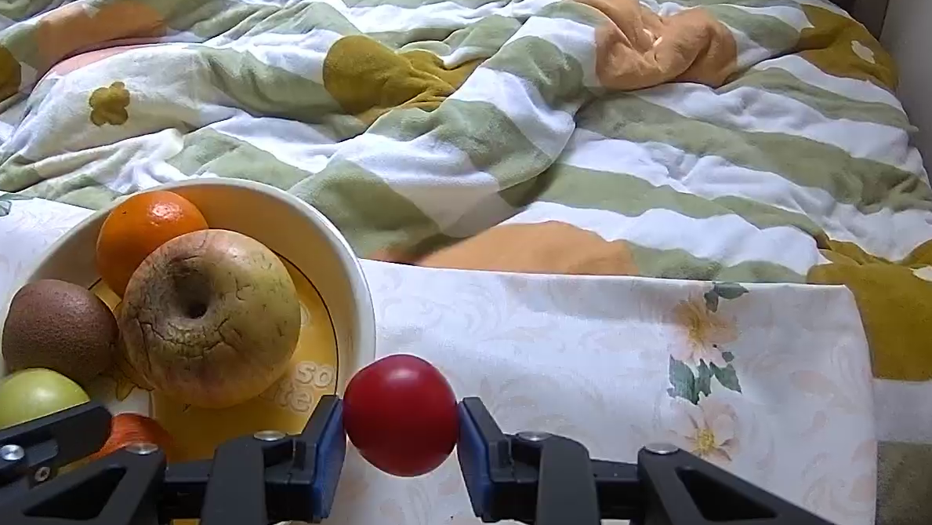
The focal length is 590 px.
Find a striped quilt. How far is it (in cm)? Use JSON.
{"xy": [477, 88], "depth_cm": 55.4}
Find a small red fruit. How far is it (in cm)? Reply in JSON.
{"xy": [399, 403], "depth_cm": 13.1}
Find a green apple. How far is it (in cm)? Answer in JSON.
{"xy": [25, 396], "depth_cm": 19.7}
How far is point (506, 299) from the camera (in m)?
0.280
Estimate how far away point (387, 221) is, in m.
0.484
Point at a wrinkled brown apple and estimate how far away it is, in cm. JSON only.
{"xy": [208, 311], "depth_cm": 20.6}
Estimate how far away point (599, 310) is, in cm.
26.6
